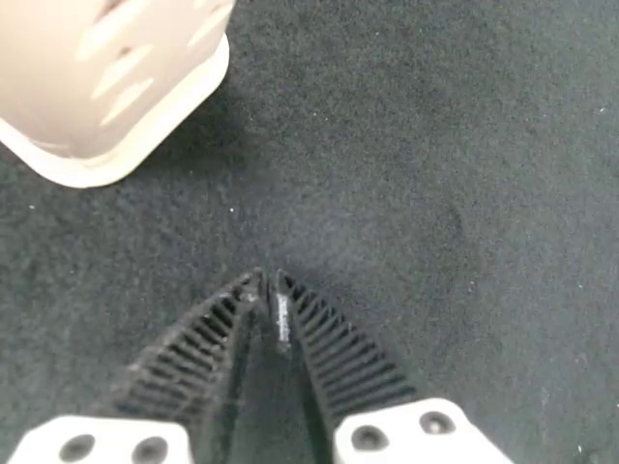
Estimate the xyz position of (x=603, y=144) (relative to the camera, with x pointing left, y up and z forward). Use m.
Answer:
(-0.138, 0.037, 0.204)

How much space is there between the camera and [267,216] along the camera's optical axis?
14.7 centimetres

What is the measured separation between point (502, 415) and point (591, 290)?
0.070 metres

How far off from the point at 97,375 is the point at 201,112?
3.35 inches

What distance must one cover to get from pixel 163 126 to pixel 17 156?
0.134ft

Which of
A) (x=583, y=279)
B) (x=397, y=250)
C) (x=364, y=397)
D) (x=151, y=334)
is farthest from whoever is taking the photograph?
(x=583, y=279)

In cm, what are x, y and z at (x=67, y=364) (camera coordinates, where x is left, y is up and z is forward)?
(6.6, -3.9, 12.3)

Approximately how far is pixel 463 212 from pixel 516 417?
8.2cm

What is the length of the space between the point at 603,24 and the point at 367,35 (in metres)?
0.132

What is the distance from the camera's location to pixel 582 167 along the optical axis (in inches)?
7.79

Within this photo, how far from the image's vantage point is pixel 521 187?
18.5 cm

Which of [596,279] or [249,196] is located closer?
[249,196]

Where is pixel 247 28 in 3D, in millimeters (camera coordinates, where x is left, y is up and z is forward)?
(20, 67, 152)

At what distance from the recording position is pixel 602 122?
205 millimetres

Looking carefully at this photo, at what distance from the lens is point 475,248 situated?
6.83 inches

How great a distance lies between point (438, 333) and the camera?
16.4cm

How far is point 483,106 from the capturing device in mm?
182

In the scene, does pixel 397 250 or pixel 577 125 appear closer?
pixel 397 250

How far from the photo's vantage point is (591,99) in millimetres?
204

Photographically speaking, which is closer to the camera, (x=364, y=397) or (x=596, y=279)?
(x=364, y=397)

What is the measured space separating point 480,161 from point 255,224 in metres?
0.097

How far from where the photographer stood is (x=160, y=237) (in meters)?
0.135

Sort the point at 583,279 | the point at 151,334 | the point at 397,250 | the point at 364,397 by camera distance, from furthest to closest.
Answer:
the point at 583,279
the point at 397,250
the point at 151,334
the point at 364,397
